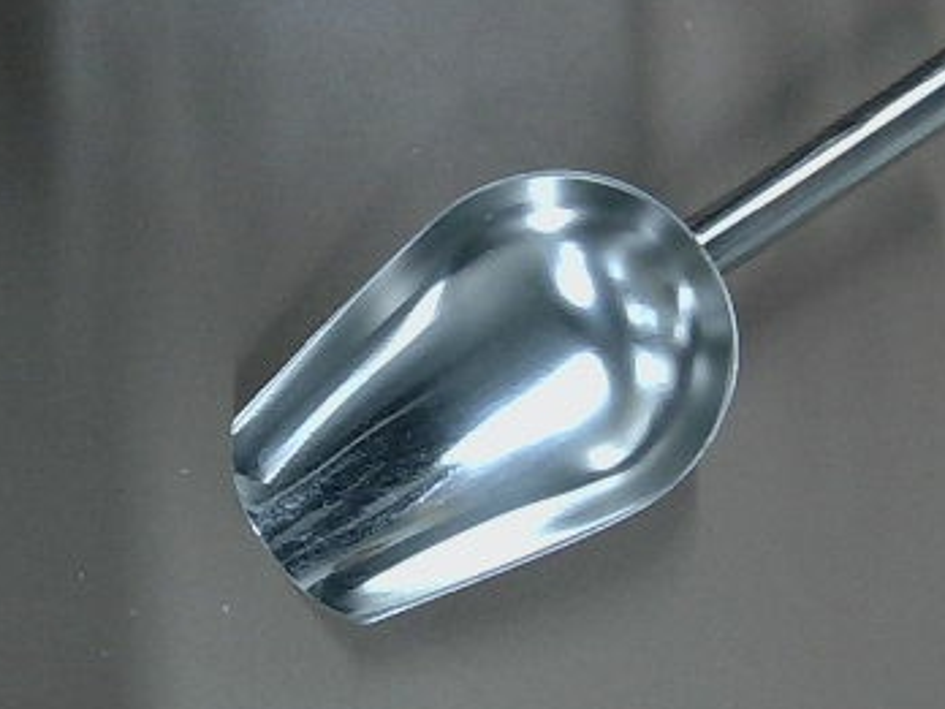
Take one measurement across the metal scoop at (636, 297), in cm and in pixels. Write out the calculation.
Actual size: about 8.3 cm
Opposite edges: (573, 171), (709, 443)
Size in pixels = sqrt((709 - 573)^2 + (443 - 171)^2) = 304 px
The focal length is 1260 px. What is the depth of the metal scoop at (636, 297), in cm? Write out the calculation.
Distance = focal length * actual size / size in pixels = 1260 * 8.3 / 304 = 34.4 cm
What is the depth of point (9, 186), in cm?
37.6
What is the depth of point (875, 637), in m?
0.377
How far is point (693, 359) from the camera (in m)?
0.342
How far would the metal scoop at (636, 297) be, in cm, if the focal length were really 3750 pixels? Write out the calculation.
Distance = focal length * actual size / size in pixels = 3750 * 8.3 / 304 = 102.4 cm
